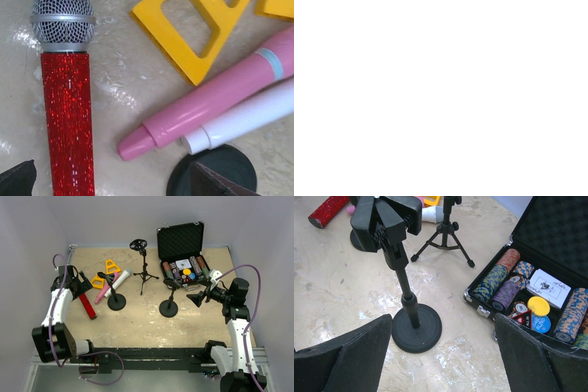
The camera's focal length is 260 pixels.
What's the lateral misalignment of the white microphone seen at [282, 100] relative to the jaws? In centimeters, please. Roughly is fine. Write numbers in words.
Answer:
right: seventeen centimetres
Let me know the depth of the white microphone seen at [282, 100]. In centimeters, please. Roughly is fine. Write numbers in words.
Answer:
twenty-six centimetres
